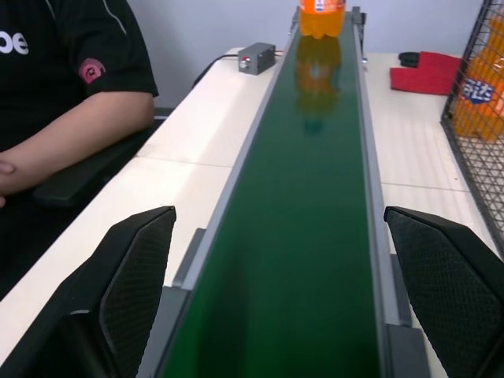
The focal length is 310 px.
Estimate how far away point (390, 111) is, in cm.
41.1
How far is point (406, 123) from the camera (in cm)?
38.6
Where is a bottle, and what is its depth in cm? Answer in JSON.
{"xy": [320, 18], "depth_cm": 41.7}
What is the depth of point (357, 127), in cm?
24.2
